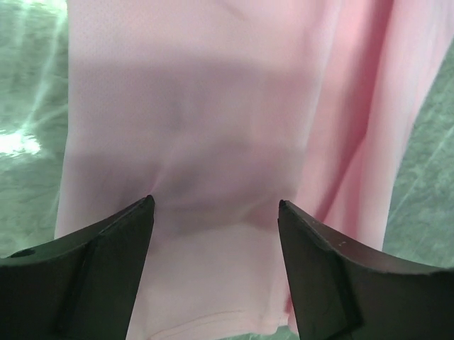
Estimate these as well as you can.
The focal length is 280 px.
Query: How far does the arm still need to advance before the fingertips are even with the pink cloth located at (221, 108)?
Result: 3.9 cm.
Query: How big is the sideways gap from the hand to the pink cloth, and which way?
Result: Right: 0.3 cm.
